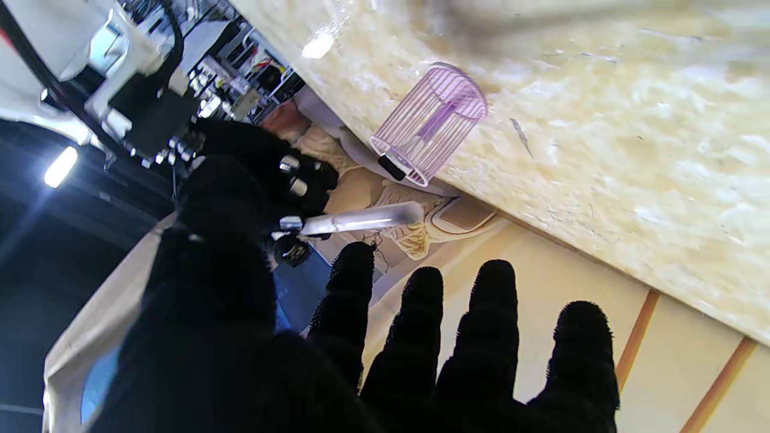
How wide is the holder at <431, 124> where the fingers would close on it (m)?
Roughly 0.078 meters
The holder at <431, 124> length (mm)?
Roughly 118 millimeters
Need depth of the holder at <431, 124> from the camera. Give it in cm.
Roughly 34.4 centimeters
